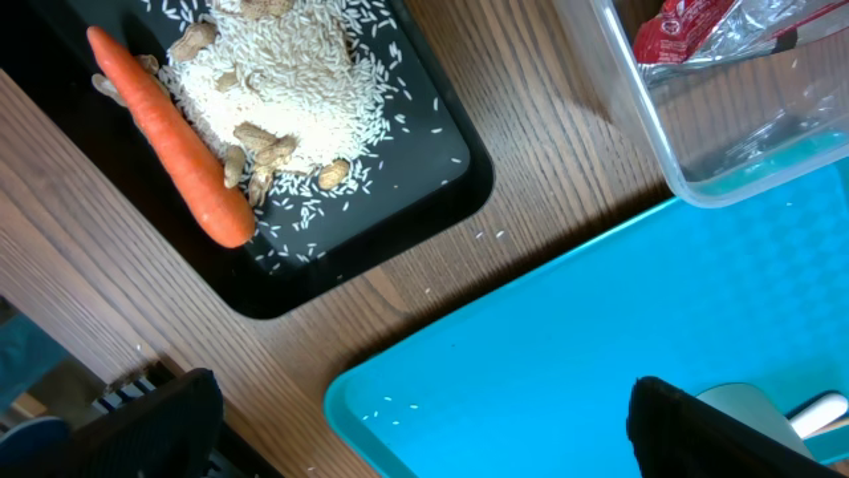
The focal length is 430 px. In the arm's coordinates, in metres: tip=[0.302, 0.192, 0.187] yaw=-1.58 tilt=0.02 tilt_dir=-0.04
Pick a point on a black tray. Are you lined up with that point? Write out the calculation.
Black tray: at (429, 190)
Going straight down, the gripper lands at: (425, 162)
Error right in the image: about 0.003 m
Error up in the image: about -0.019 m
Image right, in the arm's axes = (cos(yaw), sin(yaw)) = (cos(-1.58), sin(-1.58)) = (-0.009, -1.000)
Image up, in the arm's axes = (-sin(yaw), cos(yaw)) = (1.000, -0.009)
Move = error right * image right + error up * image up = 0.003 * (-0.009, -1.000) + (-0.019) * (1.000, -0.009) = (-0.019, -0.003) m
Goal = tip + move = (0.302, 0.192) + (-0.019, -0.003) = (0.283, 0.189) m
Length of the move = sqrt((-0.019)^2 + (-0.003)^2) = 0.019 m
Lined up (within 0.02 m)? 0.019 < 0.02, so yes
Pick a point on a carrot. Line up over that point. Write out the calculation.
Carrot: at (219, 207)
Going straight down, the gripper lands at: (425, 162)
Error right in the image: about -0.122 m
Error up in the image: about -0.022 m
Image right, in the arm's axes = (cos(yaw), sin(yaw)) = (cos(-1.58), sin(-1.58)) = (-0.009, -1.000)
Image up, in the arm's axes = (-sin(yaw), cos(yaw)) = (1.000, -0.009)
Move = error right * image right + error up * image up = -0.122 * (-0.009, -1.000) + (-0.022) * (1.000, -0.009) = (-0.021, 0.122) m
Goal = tip + move = (0.302, 0.192) + (-0.021, 0.122) = (0.281, 0.314) m
Length of the move = sqrt((-0.021)^2 + 0.122^2) = 0.124 m
Lined up already (within 0.02 m)? 0.124 >= 0.02, so no
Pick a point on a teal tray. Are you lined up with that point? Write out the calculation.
Teal tray: at (697, 299)
Going straight down, the gripper lands at: (425, 162)
Error right in the image: about 0.200 m
Error up in the image: about -0.098 m
Image right, in the arm's axes = (cos(yaw), sin(yaw)) = (cos(-1.58), sin(-1.58)) = (-0.009, -1.000)
Image up, in the arm's axes = (-sin(yaw), cos(yaw)) = (1.000, -0.009)
Move = error right * image right + error up * image up = 0.200 * (-0.009, -1.000) + (-0.098) * (1.000, -0.009) = (-0.100, -0.199) m
Goal = tip + move = (0.302, 0.192) + (-0.100, -0.199) = (0.202, -0.007) m
Length of the move = sqrt((-0.100)^2 + (-0.199)^2) = 0.223 m
Lined up (within 0.02 m)? 0.223 >= 0.02, so no
